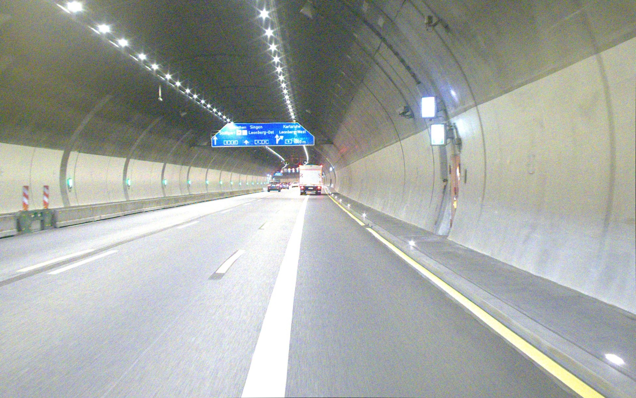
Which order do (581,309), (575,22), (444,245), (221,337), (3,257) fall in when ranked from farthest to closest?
(444,245), (3,257), (575,22), (581,309), (221,337)

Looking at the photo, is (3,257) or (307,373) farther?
(3,257)

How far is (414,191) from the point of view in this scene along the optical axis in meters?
43.5

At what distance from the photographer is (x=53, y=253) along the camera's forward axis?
22.8 meters

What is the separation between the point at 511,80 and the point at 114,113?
152ft

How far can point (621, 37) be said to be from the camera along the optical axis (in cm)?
1318

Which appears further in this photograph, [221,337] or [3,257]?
[3,257]

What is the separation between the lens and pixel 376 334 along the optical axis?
37.4ft

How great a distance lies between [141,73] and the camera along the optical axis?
194ft

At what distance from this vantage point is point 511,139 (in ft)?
70.7

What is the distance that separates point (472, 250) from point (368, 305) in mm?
9679

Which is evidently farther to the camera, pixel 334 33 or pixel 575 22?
pixel 334 33

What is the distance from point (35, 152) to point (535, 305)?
41970 millimetres

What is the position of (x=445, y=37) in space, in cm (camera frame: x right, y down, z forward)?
(274, -330, 2402)

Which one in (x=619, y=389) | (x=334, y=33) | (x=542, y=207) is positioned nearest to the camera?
(x=619, y=389)

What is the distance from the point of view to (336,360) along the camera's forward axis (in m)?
9.66

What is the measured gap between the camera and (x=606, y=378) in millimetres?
8595

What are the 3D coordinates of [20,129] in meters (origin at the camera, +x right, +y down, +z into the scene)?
(-12.56, -2.77, 48.26)

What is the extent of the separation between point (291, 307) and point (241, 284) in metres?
3.01

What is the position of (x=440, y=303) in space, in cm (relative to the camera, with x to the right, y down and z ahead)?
(159, 138, 1457)

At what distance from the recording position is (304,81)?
68.1 metres

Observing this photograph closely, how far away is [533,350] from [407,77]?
24262 millimetres

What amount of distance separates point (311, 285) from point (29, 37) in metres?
25.6
